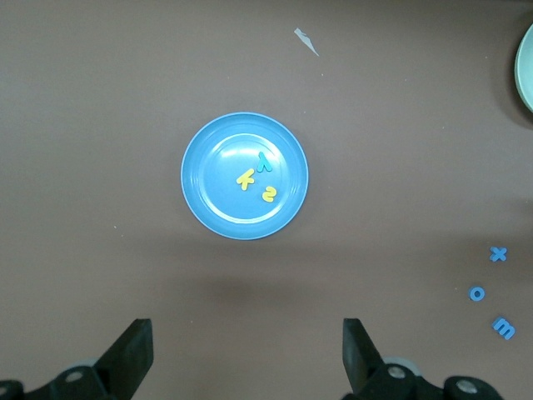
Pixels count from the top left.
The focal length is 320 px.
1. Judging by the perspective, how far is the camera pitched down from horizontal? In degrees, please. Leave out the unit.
86
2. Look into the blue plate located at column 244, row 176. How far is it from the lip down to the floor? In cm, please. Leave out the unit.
1.6
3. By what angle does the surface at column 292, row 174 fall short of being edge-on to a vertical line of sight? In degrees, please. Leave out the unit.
76
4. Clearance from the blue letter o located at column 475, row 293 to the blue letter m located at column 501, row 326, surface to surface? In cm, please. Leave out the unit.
4.6
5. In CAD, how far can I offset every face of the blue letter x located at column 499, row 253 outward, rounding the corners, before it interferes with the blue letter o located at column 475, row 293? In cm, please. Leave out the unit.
5.0
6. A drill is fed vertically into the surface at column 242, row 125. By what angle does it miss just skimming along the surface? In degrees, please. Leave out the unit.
71
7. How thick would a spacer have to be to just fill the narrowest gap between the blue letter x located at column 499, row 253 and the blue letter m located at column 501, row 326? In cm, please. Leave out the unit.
10.0
